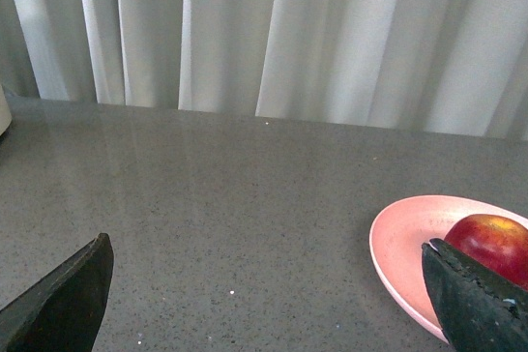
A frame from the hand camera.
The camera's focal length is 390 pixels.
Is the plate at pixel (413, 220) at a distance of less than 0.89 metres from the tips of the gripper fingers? yes
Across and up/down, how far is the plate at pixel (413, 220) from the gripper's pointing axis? 0.215 metres to the right, 0.217 metres down
